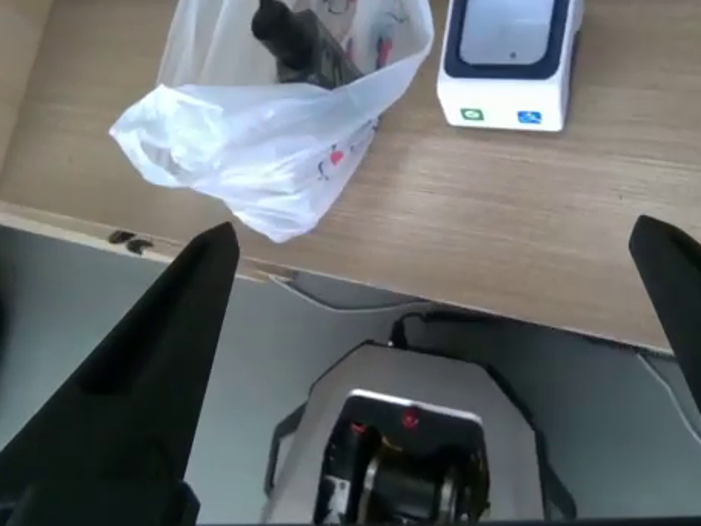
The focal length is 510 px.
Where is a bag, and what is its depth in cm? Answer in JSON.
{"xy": [235, 136], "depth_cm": 35.9}
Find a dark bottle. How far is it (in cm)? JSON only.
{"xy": [315, 63], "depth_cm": 38.7}
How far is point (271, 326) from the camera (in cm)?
125.1
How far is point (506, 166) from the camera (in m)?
0.421
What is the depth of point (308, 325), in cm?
121.8
